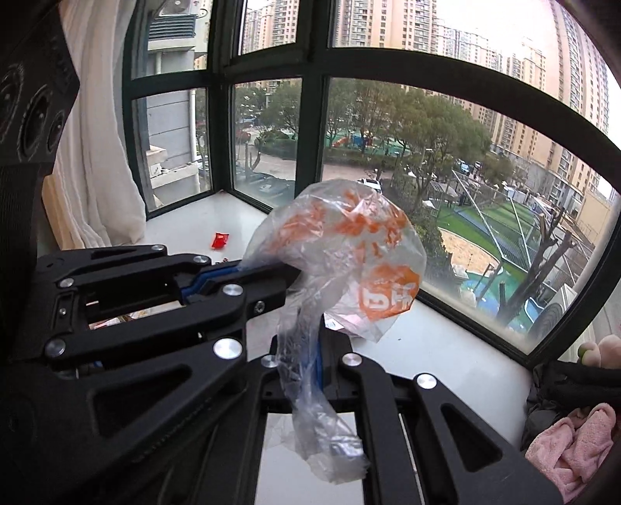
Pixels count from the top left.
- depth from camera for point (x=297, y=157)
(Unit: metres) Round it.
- Maybe 0.65 metres.
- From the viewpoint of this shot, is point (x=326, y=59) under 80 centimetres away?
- yes
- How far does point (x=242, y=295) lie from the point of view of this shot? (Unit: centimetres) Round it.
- Looks like 7 centimetres.
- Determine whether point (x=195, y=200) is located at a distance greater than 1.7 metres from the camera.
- no
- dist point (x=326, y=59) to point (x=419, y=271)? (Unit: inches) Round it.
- Best guess: 23 inches.
